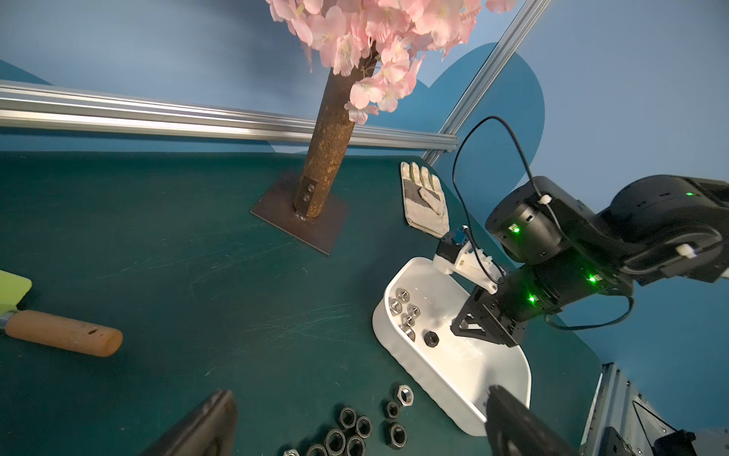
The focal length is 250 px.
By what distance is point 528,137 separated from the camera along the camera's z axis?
660 millimetres

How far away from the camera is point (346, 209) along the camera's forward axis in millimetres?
495

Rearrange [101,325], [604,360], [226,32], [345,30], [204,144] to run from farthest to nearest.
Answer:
[604,360]
[204,144]
[226,32]
[101,325]
[345,30]

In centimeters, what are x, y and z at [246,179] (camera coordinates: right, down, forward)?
(-19.2, -10.4, 43.1)

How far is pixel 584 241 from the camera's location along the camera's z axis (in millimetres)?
239

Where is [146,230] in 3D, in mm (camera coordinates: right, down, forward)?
(-264, -18, 316)

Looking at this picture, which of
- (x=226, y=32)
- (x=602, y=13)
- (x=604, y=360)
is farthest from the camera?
(x=604, y=360)

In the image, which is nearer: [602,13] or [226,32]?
[226,32]

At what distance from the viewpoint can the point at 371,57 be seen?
0.272 m

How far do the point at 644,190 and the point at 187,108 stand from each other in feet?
1.731

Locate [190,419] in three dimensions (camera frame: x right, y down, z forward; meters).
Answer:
(-0.052, 0.049, 0.078)

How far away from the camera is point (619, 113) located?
540 millimetres

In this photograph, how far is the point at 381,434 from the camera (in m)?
0.302

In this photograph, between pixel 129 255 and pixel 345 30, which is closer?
pixel 345 30

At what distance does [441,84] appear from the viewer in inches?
25.21

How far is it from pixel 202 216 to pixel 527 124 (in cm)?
76.1

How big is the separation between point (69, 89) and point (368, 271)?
0.422m

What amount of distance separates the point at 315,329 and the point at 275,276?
8.8 cm

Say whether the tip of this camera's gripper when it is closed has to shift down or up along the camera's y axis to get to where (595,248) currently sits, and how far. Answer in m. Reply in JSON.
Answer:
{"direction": "up", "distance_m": 0.049}

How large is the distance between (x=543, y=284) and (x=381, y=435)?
24.7 centimetres

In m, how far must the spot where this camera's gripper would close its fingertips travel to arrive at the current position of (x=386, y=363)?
0.281

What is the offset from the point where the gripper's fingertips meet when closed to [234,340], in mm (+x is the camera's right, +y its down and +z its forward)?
(-143, 50, 194)

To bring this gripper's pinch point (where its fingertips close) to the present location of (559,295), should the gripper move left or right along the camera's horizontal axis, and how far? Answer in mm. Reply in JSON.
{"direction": "right", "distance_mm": 212}

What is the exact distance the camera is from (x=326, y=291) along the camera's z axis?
1.237 feet

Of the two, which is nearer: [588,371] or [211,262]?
[211,262]

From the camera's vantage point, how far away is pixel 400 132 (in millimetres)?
635

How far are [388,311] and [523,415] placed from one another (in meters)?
0.258
